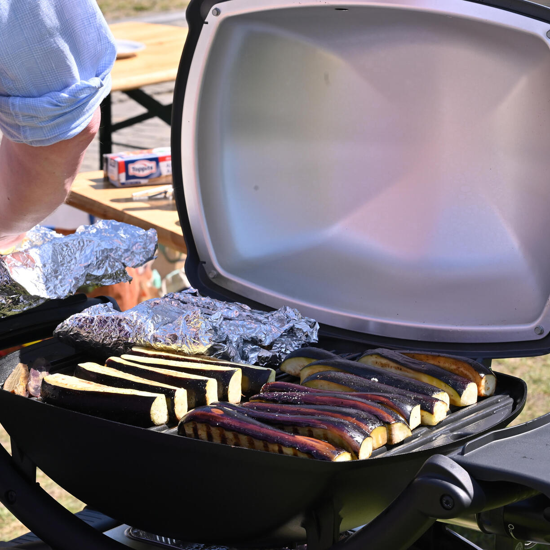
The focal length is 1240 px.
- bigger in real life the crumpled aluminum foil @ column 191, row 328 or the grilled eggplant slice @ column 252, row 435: crumpled aluminum foil
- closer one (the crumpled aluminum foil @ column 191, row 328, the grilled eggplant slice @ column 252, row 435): grilled eggplant slice
